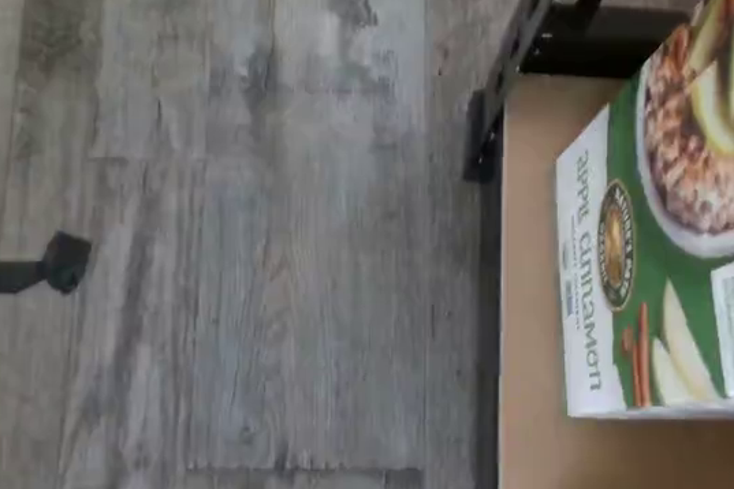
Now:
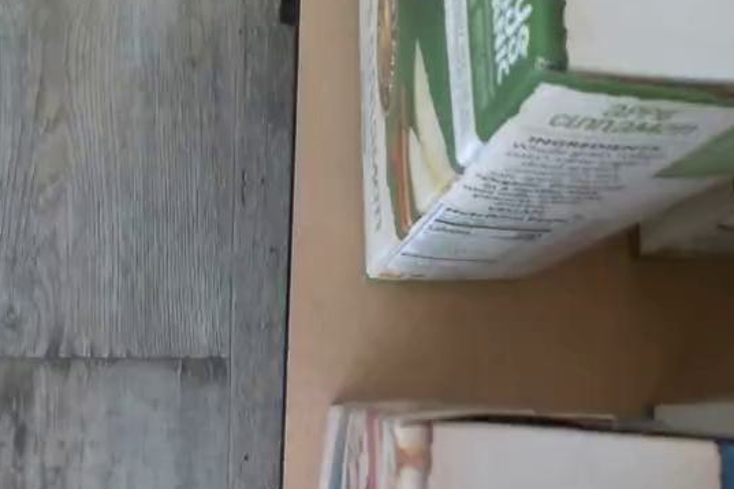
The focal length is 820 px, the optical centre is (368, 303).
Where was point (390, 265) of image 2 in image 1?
[603, 416]
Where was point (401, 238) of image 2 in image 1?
[631, 407]
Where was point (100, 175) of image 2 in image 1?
[315, 312]
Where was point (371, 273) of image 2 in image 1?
[573, 413]
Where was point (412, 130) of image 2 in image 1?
[658, 340]
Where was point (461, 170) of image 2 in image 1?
[728, 397]
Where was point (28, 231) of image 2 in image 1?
[258, 360]
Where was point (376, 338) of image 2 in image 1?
[576, 468]
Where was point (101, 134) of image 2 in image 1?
[316, 278]
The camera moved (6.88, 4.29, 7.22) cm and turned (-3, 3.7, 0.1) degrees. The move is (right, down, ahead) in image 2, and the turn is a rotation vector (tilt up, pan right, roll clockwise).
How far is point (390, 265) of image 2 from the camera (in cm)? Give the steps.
In image 1: (603, 416)
Lens distortion: small
Without the rotation = (603, 416) rotated by (3, -3.7, -0.1) degrees = (546, 371)
Parallax in x = 546 - 390 = 156 px
Pixels from centre = 546 - 368 = 178 px
Depth = (focal length * move right - pixels from centre * move ahead) / parallax = (820 * 6.88 - 178 * 7.22) / 156 = (5641.6 - 1285.16) / 156 = 4356.44 / 156 = 27.9 cm
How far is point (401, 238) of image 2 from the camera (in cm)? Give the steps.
In image 1: (631, 407)
Lens distortion: small
Without the rotation = (631, 407) rotated by (3, -3.7, -0.1) degrees = (573, 362)
Parallax in x = 573 - 401 = 172 px
Pixels from centre = 573 - 368 = 205 px
Depth = (focal length * move right - pixels from centre * move ahead) / parallax = (820 * 6.88 - 205 * 7.22) / 172 = (5641.6 - 1480.1) / 172 = 4161.5 / 172 = 24.2 cm
